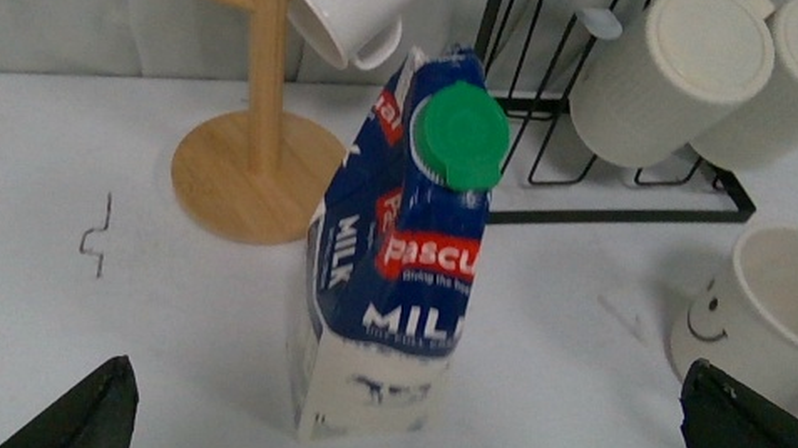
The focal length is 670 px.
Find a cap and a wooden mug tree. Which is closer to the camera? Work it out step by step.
Cap: pixel (460, 126), depth ≈ 21.2 cm
Wooden mug tree: pixel (253, 171), depth ≈ 45.9 cm
Comparison: 21.2 < 45.9
Answer: cap
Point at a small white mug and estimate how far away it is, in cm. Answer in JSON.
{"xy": [777, 276], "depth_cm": 39.9}
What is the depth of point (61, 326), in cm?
38.5
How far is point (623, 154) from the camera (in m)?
0.43
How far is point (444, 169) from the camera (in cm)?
21.1
